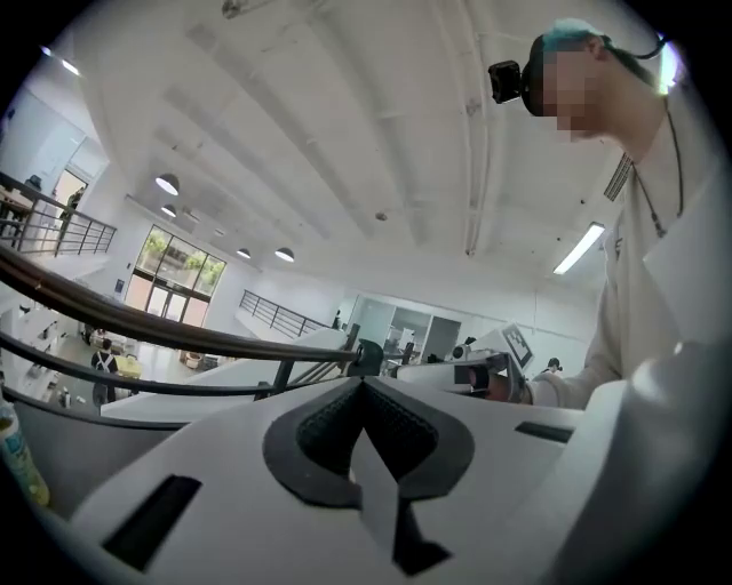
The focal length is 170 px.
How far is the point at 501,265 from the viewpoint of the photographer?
330.0cm

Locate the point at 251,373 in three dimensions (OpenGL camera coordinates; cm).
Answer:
(-170.8, -131.1, -218.3)

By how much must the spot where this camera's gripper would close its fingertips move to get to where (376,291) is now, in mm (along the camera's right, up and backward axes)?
(341, -66, -4308)

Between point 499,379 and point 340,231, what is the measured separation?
18.100 feet

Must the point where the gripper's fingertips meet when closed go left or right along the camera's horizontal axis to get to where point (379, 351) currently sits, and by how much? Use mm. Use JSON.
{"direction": "right", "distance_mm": 120}

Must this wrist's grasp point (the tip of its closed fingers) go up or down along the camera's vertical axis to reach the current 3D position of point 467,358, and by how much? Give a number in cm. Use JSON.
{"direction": "down", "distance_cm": 4.6}

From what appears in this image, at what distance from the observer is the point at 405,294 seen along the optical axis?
4.081 m

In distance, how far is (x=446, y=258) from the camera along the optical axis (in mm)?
3942

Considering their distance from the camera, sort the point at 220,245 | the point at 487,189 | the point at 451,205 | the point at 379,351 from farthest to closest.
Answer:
the point at 220,245
the point at 451,205
the point at 487,189
the point at 379,351

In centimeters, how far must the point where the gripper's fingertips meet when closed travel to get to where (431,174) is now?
330.8

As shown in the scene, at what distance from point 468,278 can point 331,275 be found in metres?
3.783

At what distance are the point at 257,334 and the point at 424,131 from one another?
718.1cm

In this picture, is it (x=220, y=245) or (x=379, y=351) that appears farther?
(x=220, y=245)

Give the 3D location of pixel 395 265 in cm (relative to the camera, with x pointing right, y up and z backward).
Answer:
(84.1, 57.5, -446.9)

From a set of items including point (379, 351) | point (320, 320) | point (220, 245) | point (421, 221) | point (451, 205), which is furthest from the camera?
point (220, 245)

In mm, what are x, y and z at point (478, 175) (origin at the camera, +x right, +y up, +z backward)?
(1644, 1601, -1918)

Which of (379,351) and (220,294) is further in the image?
(220,294)

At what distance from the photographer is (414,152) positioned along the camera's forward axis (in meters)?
2.263

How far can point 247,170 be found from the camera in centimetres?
353.2

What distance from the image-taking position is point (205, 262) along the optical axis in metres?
5.675

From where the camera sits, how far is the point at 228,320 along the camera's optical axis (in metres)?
5.801

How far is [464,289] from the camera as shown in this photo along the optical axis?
349.6cm

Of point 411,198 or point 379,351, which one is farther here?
point 411,198

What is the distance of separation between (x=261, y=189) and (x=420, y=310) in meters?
6.095

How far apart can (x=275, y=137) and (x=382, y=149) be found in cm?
237.5

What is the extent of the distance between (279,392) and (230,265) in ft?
25.131

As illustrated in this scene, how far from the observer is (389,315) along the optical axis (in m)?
5.630
